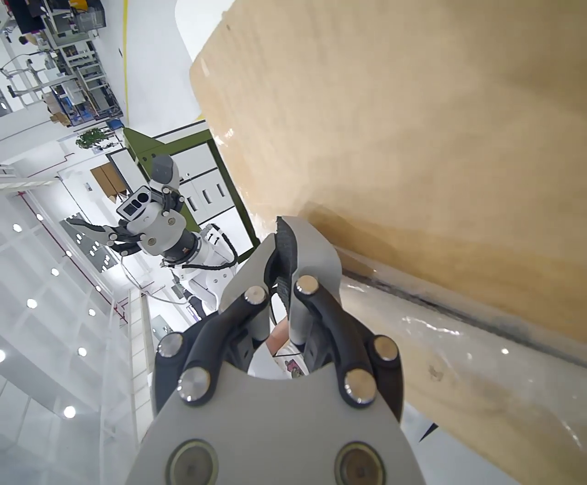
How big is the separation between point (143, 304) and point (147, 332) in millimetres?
857

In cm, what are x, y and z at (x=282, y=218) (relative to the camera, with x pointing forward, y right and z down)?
(10.7, -0.2, -0.7)

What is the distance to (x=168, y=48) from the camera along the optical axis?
1.83 m

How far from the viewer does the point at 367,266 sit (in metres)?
0.09

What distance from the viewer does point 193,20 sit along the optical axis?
34.1cm

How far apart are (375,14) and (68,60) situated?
635.9 cm

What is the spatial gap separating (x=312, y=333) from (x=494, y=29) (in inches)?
3.56

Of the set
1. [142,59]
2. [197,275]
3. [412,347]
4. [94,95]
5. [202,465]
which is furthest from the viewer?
[94,95]

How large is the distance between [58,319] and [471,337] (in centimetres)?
675.7

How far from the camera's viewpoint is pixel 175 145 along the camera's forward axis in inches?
24.23

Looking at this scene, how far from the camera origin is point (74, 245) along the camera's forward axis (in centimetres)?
541.1

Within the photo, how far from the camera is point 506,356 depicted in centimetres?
6.4

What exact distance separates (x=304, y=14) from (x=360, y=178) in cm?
4.6

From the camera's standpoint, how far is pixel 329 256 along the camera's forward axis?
92mm

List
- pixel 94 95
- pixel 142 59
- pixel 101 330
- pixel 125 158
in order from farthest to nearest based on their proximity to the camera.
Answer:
pixel 101 330, pixel 94 95, pixel 142 59, pixel 125 158

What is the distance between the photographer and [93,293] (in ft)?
18.48

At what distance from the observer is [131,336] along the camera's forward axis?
216.87 inches

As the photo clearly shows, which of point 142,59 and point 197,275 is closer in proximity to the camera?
point 197,275

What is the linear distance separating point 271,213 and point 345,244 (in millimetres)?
56

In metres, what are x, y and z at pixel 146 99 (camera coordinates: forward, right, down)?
(3.085, -2.044, -1.974)

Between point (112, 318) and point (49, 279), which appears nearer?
point (49, 279)

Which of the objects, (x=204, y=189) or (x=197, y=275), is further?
(x=204, y=189)

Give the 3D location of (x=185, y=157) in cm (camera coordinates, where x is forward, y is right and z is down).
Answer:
(149.9, -69.6, -52.6)
